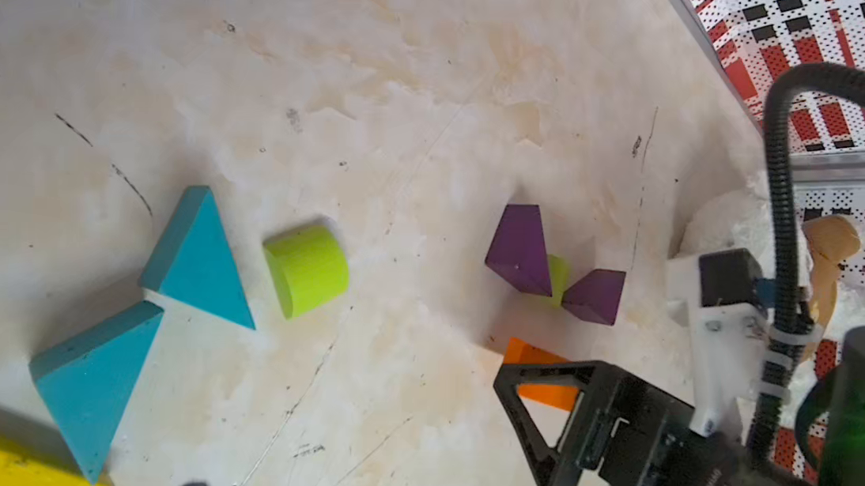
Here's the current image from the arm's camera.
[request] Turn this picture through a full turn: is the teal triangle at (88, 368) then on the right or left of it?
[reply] left
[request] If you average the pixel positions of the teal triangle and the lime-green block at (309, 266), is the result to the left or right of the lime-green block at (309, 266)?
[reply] left
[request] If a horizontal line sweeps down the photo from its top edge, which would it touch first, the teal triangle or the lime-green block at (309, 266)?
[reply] the lime-green block
